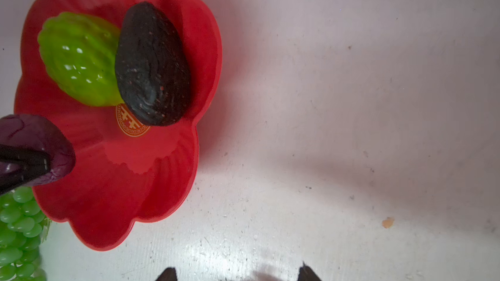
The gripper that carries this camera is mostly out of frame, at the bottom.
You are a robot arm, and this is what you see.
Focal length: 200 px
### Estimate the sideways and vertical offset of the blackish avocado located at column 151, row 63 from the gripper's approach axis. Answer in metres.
To center the blackish avocado located at column 151, row 63 on the tool axis, the gripper moves 0.068 m left and 0.085 m up.

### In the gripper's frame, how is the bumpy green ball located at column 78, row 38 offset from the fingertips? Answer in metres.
It's 0.138 m left, 0.103 m up and 0.130 m forward.

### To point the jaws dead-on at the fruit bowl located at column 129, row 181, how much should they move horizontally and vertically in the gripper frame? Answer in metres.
In the end effector's frame, pointing the fingers straight at the fruit bowl located at column 129, row 181 calls for a shift of 0.123 m left and 0.024 m down.

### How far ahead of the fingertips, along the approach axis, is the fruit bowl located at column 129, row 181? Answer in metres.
Approximately 0.125 m.

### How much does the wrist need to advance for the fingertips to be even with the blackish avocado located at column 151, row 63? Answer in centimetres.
Something like 10.3 cm.

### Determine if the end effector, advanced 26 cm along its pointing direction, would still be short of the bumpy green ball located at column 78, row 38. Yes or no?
No.

